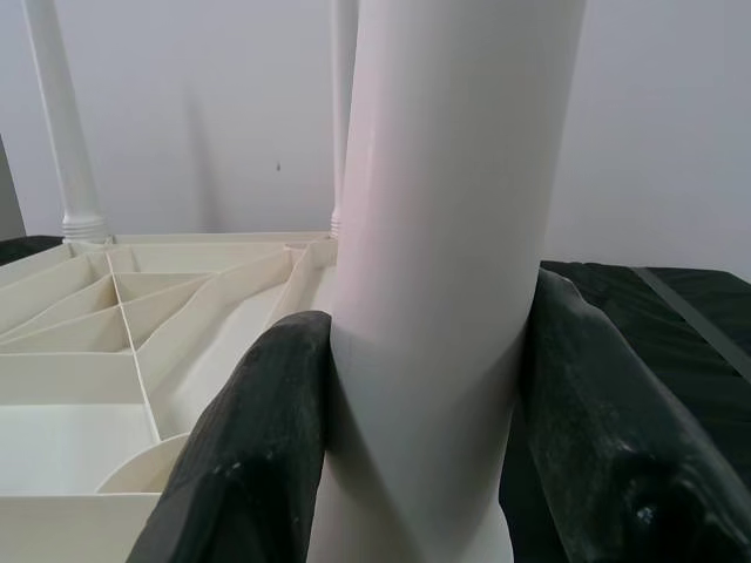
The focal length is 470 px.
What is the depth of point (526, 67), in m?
0.07
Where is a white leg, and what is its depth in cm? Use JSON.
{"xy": [462, 82], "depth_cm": 6.7}
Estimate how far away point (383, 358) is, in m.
0.07
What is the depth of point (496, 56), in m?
0.07
